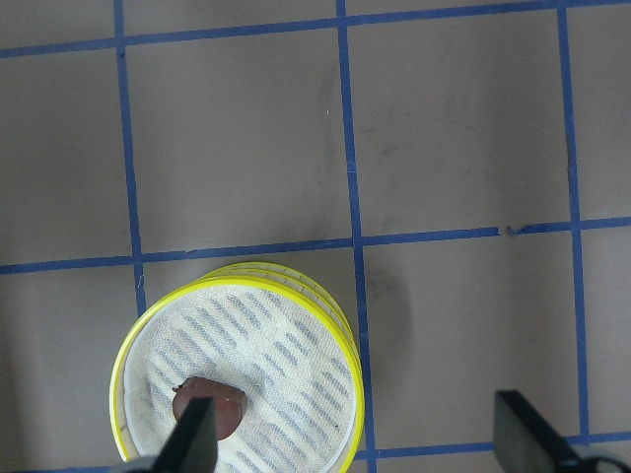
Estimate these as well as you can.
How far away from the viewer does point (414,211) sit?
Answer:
About 19.8 inches.
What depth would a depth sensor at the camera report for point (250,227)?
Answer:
Depth: 19.9 inches.
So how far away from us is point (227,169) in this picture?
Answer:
Around 19.8 inches.
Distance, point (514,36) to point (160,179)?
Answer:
Best guess: 16.4 inches.
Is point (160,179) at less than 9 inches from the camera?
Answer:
no
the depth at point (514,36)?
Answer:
It's roughly 19.4 inches from the lens.
